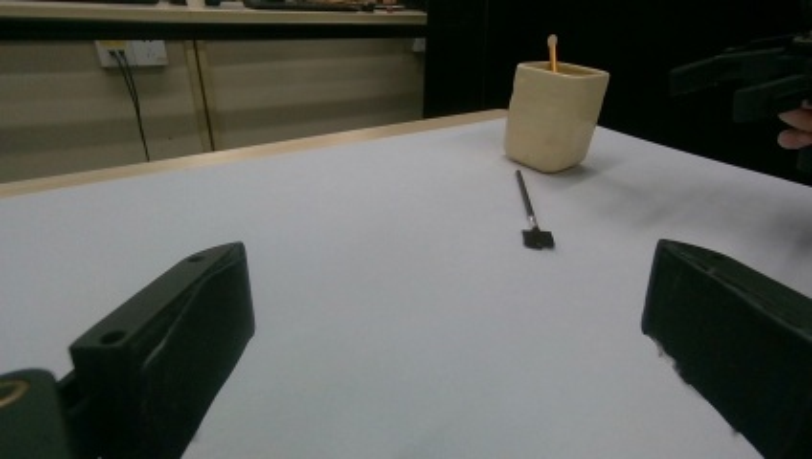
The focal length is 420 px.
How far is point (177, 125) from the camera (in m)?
1.35
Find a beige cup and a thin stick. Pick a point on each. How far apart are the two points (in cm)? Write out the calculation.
Beige cup: at (556, 100), depth ~ 43.7 cm
Thin stick: at (554, 62), depth ~ 47.6 cm
Offset in the image plane ~ 5.8 cm
Depth offset = 47.6 - 43.7 = 3.9 cm
Straight-line distance = sqrt(offset in the image plane**2 + depth offset**2) = sqrt(5.8**2 + 3.9**2) = 7.0 cm
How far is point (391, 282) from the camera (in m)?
0.29
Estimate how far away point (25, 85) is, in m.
1.08
